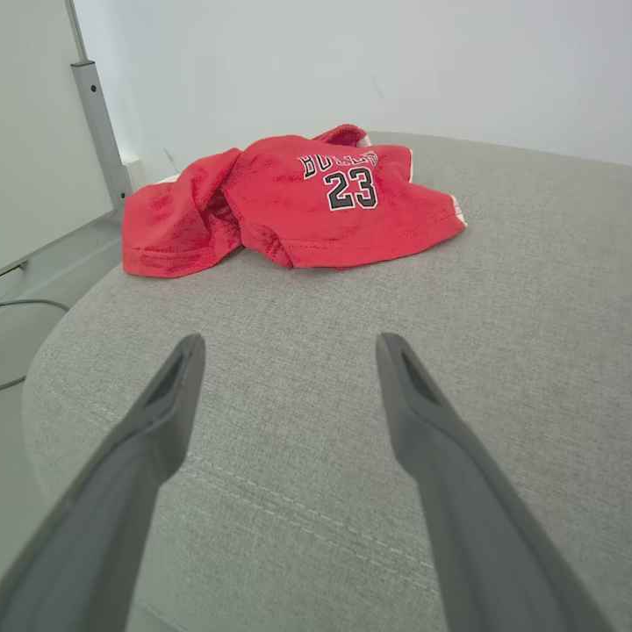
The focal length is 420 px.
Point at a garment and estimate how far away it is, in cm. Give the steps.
Location: (315, 200)
Edge pixels: (123, 233), (416, 184)
Size in pixels = √((416 - 123)² + (233 - 184)²) = 297 px
True size ≈ 21.1 cm
Depth = focal length · true size / size in pixels = 420 · 21.1 / 297 = 29.8 cm
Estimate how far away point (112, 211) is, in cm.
91.4
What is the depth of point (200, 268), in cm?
29.3
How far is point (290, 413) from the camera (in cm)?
21.5
